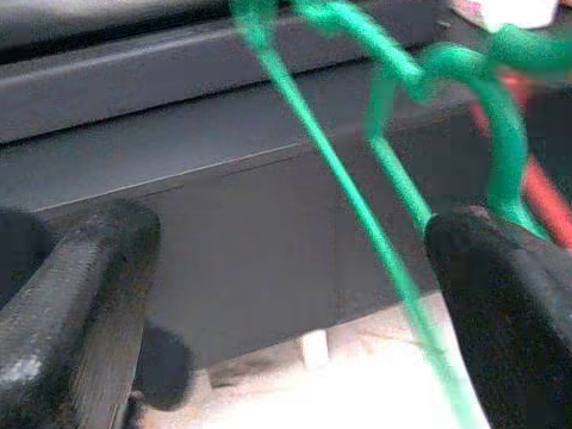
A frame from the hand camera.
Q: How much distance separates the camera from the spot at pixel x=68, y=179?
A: 47.9 cm
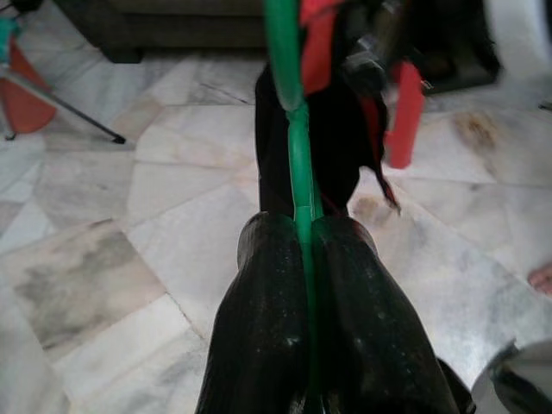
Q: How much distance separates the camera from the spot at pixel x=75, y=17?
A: 98.7 cm
